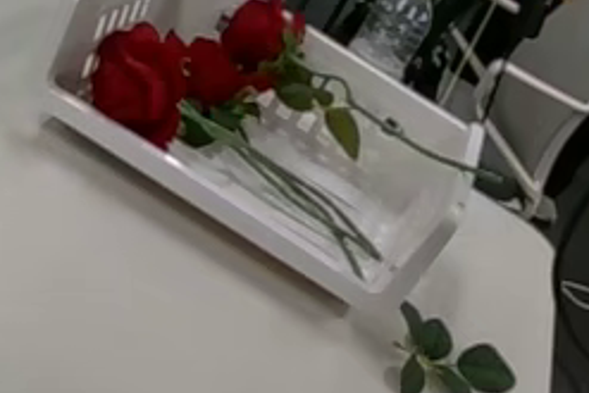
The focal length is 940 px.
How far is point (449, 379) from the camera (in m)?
0.775
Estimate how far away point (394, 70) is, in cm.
101.8
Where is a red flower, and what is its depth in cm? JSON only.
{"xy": [253, 36], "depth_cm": 88.5}
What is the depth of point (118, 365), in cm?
61.5
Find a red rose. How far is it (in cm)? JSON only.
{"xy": [139, 77], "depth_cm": 77.3}
